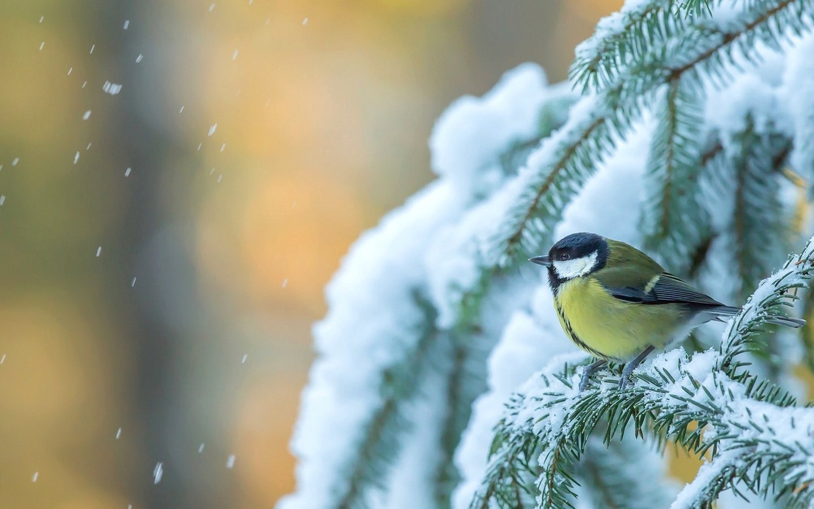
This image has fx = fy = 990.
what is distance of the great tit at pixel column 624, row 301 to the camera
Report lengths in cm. 49.4 centimetres.
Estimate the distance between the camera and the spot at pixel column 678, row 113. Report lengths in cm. 50.2 centimetres.
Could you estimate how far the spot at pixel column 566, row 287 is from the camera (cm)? 50.7 centimetres.
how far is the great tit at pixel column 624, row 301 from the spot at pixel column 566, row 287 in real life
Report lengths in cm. 3.1 centimetres.
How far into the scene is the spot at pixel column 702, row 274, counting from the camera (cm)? 54.2 centimetres.
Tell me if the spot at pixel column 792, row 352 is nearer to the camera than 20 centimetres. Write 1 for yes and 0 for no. 0
